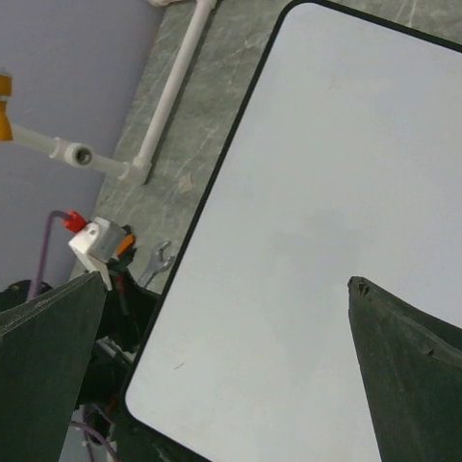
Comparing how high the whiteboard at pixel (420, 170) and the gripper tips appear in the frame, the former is higher.
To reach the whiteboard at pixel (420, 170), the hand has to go right.
